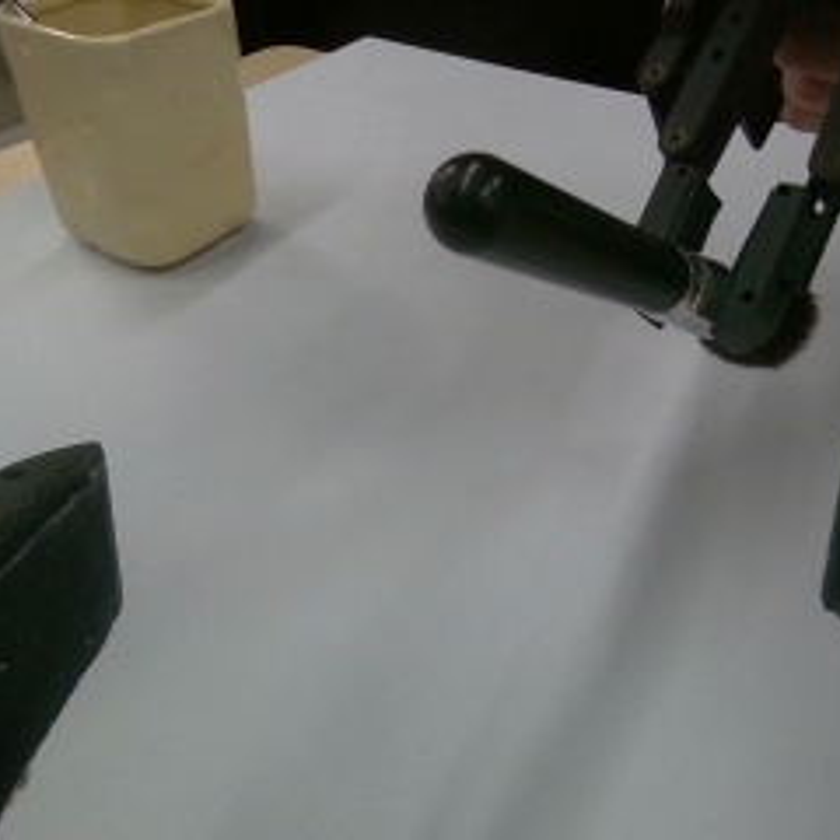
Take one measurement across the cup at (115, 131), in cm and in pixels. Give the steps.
Physical span ≈ 9.5 cm
Edge pixels: (37, 141), (246, 115)
Span in the image = √((246 − 37)² + (141 − 115)²) = 211 px
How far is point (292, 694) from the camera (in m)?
0.212
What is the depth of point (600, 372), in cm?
31.8
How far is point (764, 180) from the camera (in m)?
0.448
